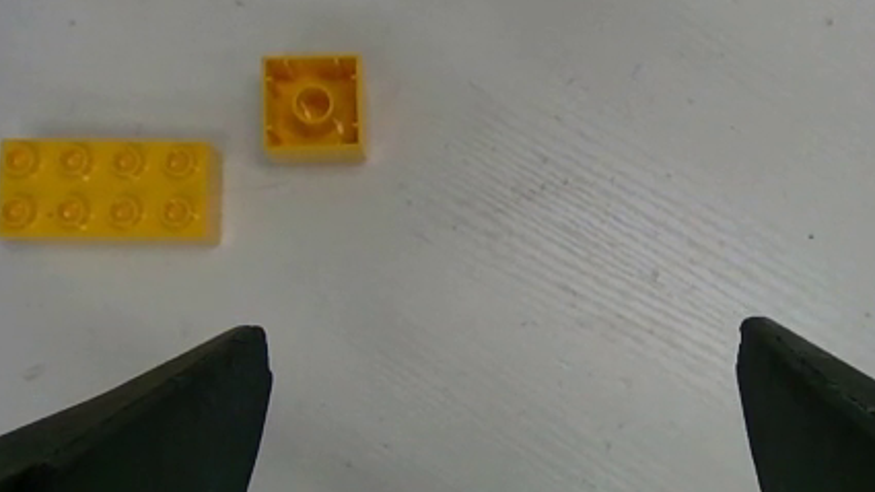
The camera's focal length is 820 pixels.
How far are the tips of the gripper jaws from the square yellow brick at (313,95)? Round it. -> 15cm, roughly.
